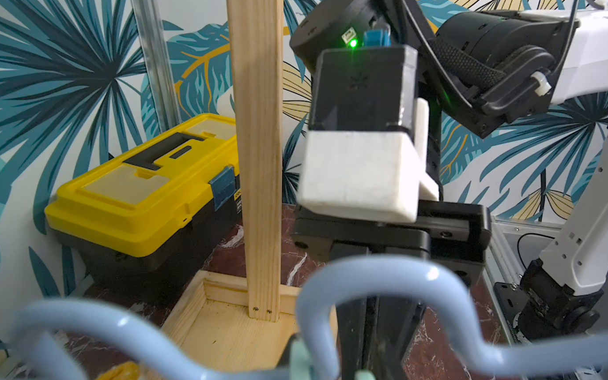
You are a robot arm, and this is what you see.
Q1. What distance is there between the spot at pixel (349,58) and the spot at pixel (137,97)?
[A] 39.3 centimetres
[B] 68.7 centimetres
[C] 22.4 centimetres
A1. B

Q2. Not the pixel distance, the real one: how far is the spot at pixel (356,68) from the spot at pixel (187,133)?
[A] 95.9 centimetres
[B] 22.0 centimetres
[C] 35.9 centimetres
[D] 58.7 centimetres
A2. D

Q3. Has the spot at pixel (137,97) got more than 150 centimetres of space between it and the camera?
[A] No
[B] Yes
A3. A

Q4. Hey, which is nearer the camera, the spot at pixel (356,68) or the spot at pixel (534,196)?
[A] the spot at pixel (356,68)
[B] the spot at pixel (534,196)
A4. A

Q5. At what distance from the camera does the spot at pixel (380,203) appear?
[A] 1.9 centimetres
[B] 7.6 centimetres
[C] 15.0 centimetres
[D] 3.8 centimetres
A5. B

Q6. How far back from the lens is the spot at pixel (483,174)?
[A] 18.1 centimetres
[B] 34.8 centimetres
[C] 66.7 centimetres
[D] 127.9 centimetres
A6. C

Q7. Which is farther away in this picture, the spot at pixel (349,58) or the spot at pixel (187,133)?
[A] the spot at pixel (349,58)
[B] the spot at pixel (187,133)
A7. B

